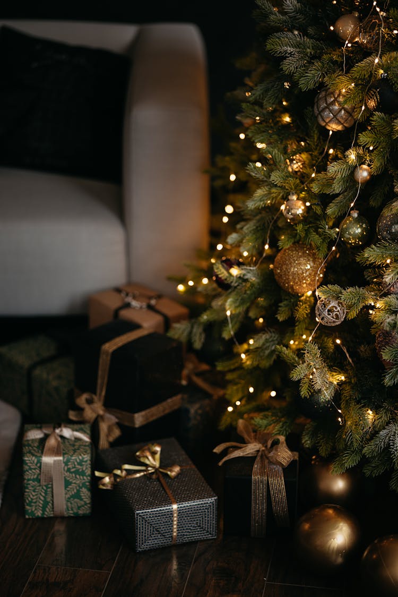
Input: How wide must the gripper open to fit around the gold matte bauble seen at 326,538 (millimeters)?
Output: 121 mm.
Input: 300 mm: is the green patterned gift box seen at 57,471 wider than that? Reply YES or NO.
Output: NO.
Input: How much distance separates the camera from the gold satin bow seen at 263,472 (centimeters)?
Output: 193 cm.
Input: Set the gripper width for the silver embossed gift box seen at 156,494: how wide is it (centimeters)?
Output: 19 cm.
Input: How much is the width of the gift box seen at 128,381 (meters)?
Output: 0.25 m.
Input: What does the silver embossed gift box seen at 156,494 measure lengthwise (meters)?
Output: 0.27 m.
